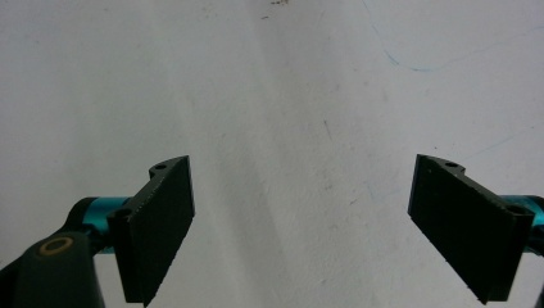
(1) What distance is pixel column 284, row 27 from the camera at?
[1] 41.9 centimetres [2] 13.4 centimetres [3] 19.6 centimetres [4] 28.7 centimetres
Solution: 3
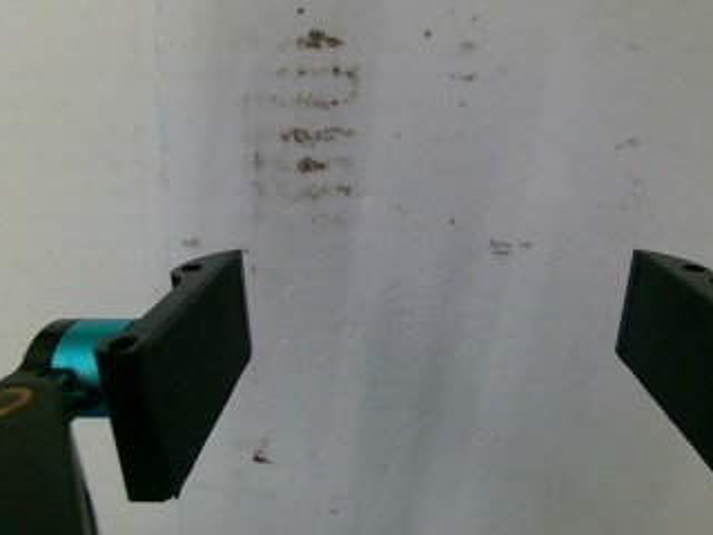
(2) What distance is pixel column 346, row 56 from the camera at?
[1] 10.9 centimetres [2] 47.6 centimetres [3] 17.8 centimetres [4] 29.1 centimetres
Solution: 3
